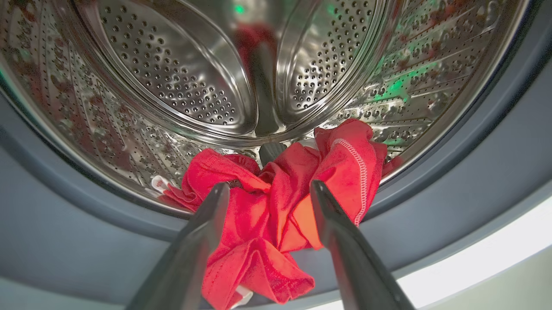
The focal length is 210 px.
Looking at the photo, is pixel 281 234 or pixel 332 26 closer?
pixel 281 234

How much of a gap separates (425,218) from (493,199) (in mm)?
45

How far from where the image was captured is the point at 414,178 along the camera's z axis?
0.18 meters

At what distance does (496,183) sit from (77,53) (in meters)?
0.39

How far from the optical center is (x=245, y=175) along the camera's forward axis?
191 mm

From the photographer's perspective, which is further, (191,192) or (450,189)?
(191,192)

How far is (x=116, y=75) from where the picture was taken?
256 millimetres

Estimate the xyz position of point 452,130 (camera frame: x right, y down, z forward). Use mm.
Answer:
(145, -15, 167)

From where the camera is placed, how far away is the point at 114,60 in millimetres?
252

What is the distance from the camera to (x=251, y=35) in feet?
0.99

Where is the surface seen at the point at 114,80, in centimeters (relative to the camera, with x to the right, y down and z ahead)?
(-19.7, -8.4, 25.4)

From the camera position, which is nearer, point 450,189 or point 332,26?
point 450,189

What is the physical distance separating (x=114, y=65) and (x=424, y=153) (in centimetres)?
35.2

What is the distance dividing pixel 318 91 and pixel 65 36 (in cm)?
33.6

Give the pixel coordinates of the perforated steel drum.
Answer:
(172, 85)

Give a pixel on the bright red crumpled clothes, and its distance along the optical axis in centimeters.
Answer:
(263, 224), 17.3 centimeters

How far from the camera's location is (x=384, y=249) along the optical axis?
0.17 m

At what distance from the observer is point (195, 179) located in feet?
0.62

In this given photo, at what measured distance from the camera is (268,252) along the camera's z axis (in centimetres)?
15.4
